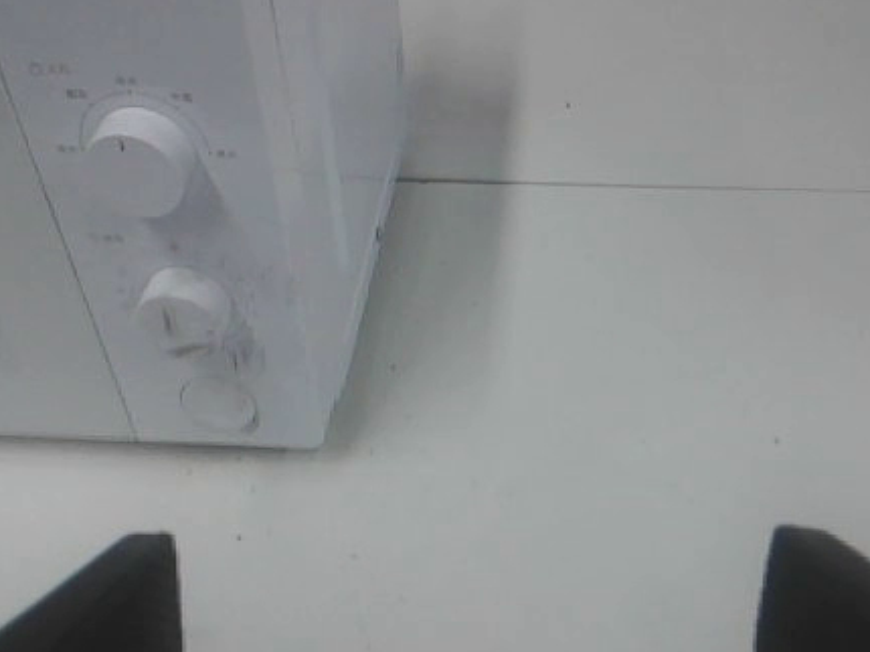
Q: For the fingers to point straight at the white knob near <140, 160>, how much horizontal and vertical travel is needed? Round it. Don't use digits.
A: eleven centimetres left, then zero centimetres up
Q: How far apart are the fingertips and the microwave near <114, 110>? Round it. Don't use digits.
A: thirty centimetres
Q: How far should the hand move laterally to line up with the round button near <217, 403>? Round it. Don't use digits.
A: eleven centimetres left
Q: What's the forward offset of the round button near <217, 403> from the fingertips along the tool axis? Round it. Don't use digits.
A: thirty-three centimetres
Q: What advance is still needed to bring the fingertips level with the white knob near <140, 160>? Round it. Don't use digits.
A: twenty-six centimetres
